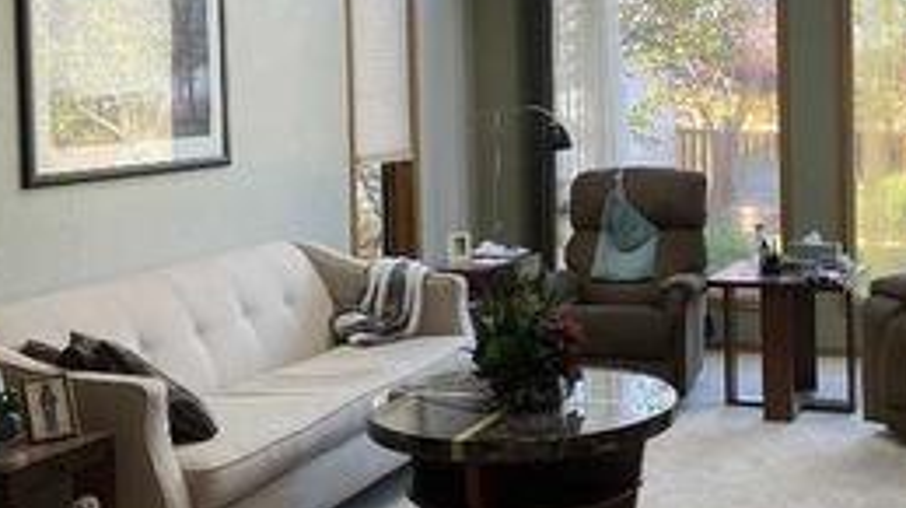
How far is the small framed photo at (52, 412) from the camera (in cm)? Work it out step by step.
Edges: (44, 372), (53, 441)
Physical size ≈ 17.5 cm
Size in pixels = sqrt((53 - 44)^2 + (441 - 372)^2) = 70 px
Focal length ≈ 1370 px
Depth = focal length * physical size / size in pixels = 1370 * 17.5 / 70 = 342.5 cm
